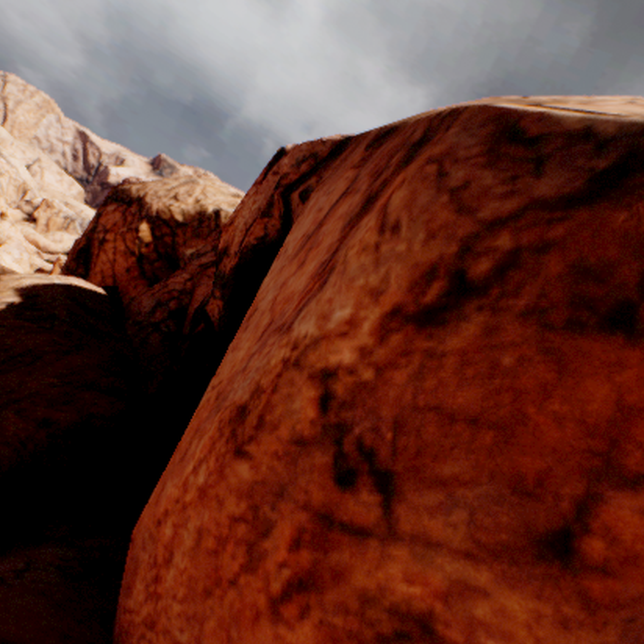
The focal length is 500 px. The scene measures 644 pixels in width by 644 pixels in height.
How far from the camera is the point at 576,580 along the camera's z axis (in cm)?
277

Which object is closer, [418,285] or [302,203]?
[418,285]

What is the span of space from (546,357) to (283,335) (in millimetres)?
2471

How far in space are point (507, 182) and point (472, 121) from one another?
91cm

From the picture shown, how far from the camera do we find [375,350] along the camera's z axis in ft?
12.0

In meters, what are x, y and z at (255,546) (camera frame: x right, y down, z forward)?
(-0.58, 1.93, 4.10)

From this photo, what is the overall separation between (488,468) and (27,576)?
8.47m

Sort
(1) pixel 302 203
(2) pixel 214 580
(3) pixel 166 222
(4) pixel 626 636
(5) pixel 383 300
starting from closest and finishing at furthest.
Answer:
(4) pixel 626 636, (5) pixel 383 300, (2) pixel 214 580, (1) pixel 302 203, (3) pixel 166 222

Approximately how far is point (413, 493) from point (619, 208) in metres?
2.02

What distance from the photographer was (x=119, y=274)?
2112cm

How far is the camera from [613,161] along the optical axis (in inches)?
123

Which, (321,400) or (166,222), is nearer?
(321,400)

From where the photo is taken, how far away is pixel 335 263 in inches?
180

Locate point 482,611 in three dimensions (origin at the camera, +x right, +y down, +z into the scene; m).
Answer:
(0.97, 1.76, 2.93)

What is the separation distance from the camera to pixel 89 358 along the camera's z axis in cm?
1355

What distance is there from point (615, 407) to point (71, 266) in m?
25.0

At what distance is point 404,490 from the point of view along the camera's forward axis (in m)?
3.27

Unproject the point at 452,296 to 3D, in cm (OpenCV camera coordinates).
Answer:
(83, -15, 333)

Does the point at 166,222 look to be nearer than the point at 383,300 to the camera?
No

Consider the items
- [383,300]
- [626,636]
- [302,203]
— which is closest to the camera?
[626,636]

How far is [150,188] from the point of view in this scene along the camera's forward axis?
75.4ft

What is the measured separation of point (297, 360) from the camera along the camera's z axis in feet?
14.0

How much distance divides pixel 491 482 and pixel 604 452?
61 centimetres
